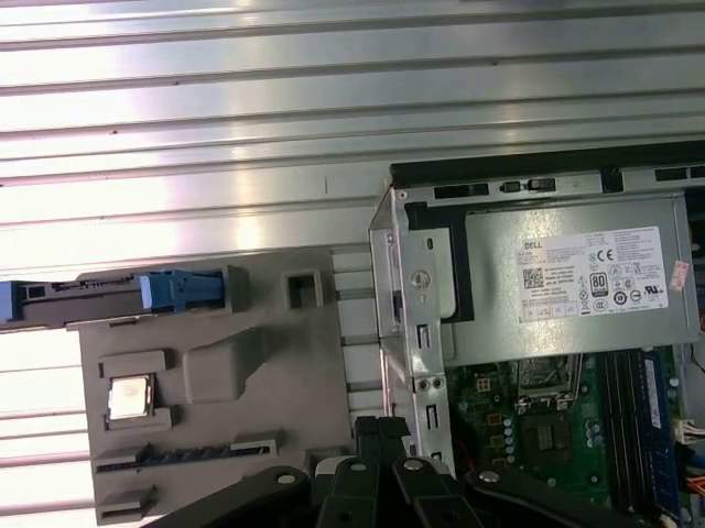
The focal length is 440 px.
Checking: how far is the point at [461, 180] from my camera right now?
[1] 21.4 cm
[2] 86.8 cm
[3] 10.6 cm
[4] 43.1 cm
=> [1]
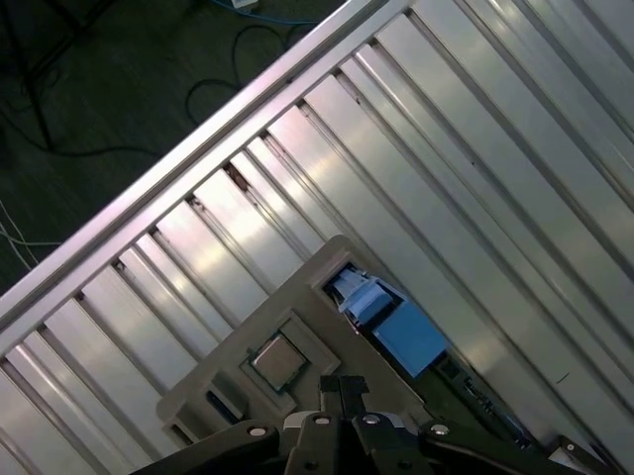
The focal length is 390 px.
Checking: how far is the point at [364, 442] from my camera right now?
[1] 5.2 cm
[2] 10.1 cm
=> [2]
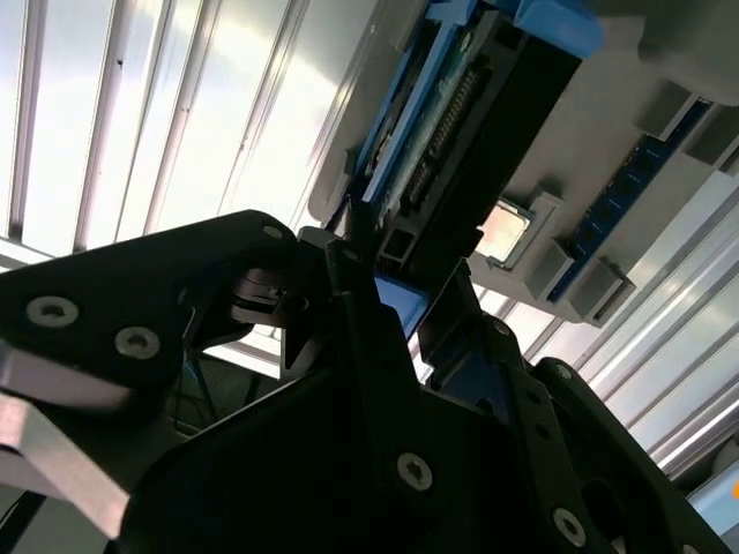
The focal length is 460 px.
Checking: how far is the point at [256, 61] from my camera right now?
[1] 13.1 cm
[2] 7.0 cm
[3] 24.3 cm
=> [3]
